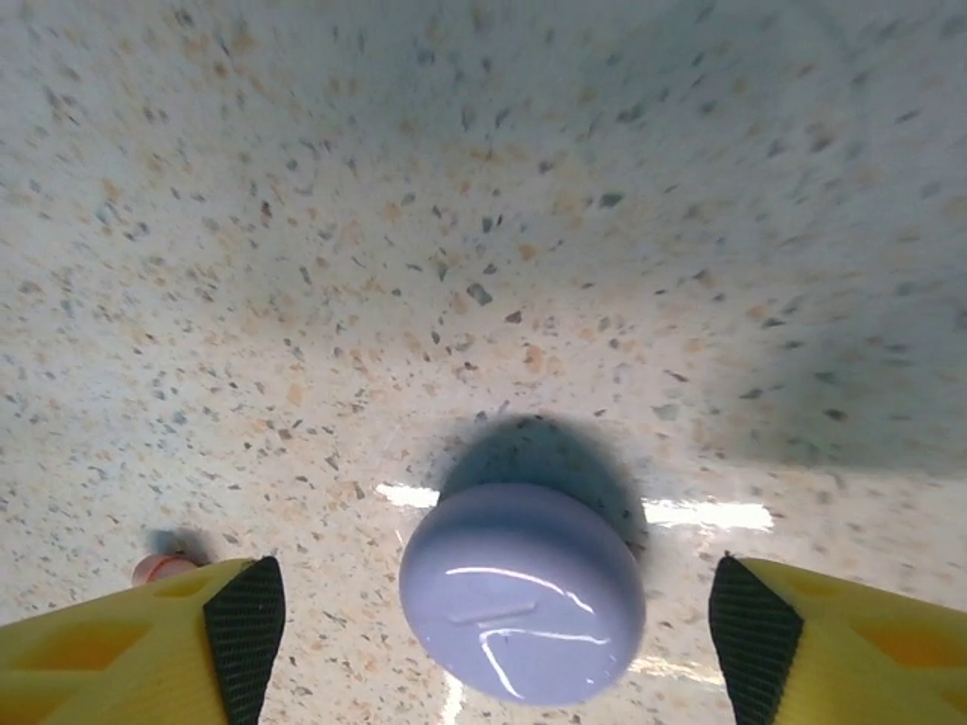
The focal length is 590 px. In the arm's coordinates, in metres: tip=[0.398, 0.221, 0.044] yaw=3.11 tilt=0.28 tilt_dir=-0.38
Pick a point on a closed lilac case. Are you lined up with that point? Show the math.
Closed lilac case: pixel (522, 594)
Spot straight below the gripper: (517, 527)
Error right in the picture ~ 0.002 m
Error up in the picture ~ -0.012 m
Picture right, in the arm's axes = (cos(yaw), sin(yaw)) = (cos(3.11), sin(3.11)) = (-1.000, 0.032)
Picture up, in the arm's axes = (-sin(yaw), cos(yaw)) = (-0.032, -1.000)
Move = error right * picture right + error up * picture up = 0.002 * (-1.000, 0.032) + (-0.012) * (-0.032, -1.000) = (-0.002, 0.012) m
New position = tip + move = (0.398, 0.221) + (-0.002, 0.012) = (0.396, 0.233) m
Length of the move = sqrt((-0.002)**2 + 0.012**2) = 0.012 m
Lined up (within 0.02 m)? 0.012 < 0.02, so yes
